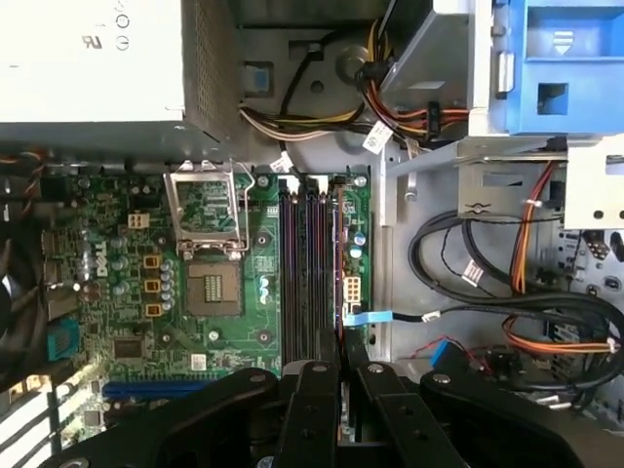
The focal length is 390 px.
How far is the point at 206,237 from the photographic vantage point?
0.923 ft

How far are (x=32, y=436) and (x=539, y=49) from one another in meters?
0.381

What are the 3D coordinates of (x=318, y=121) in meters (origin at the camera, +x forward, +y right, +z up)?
(0.283, 0.004, 0.086)

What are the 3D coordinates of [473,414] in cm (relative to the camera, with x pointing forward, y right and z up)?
(9.8, 4.1, -4.5)

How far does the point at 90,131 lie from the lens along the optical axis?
15.9cm

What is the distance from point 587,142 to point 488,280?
0.595 feet

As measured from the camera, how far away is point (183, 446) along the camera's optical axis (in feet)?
0.287

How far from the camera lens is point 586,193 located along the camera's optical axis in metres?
0.145

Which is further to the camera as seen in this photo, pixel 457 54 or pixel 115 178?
pixel 115 178

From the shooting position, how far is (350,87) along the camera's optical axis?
290 mm

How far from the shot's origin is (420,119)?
0.870ft

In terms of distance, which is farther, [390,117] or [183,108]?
[390,117]

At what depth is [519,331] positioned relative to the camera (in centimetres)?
30.9

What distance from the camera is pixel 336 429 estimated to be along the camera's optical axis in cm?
8.4

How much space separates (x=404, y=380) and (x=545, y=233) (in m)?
0.256

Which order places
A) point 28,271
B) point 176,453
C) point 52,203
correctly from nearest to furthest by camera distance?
point 176,453
point 28,271
point 52,203

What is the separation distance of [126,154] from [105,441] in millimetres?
197

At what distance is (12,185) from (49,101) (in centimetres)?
13.5

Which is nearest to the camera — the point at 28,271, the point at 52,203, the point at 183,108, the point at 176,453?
the point at 176,453

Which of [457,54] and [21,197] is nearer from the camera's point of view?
[457,54]

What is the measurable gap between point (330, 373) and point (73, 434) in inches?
11.48

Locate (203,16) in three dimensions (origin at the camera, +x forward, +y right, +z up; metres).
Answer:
(0.169, -0.049, 0.099)

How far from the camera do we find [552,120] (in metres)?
0.133
